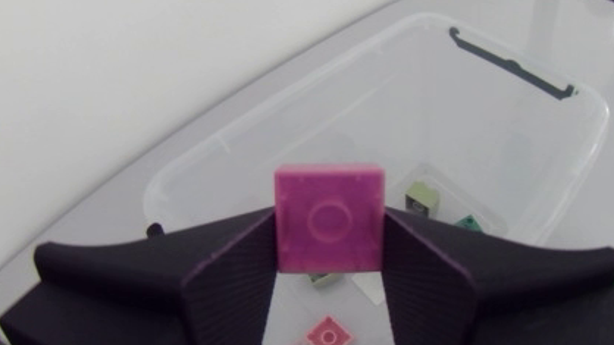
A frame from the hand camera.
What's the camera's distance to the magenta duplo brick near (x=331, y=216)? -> 95 mm
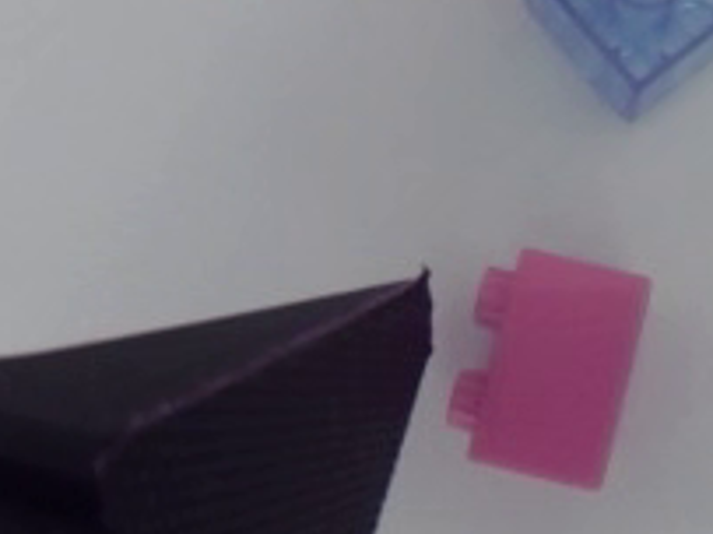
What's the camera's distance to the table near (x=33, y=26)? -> 176 mm
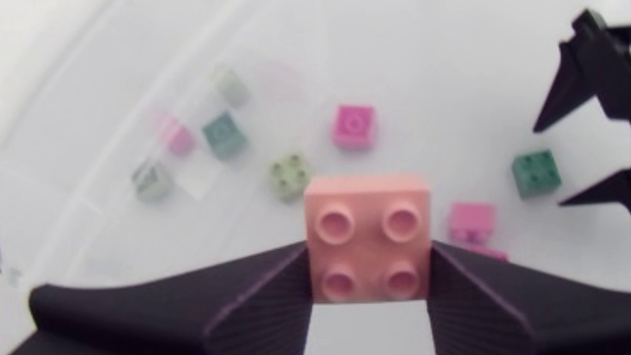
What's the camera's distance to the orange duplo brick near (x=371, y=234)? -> 90 mm
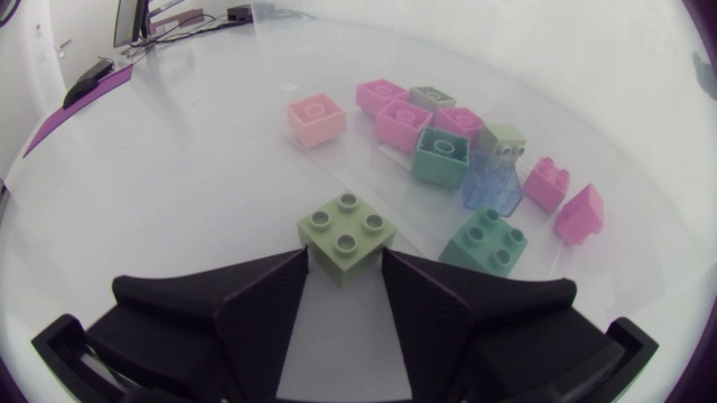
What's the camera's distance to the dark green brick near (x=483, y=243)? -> 121 mm
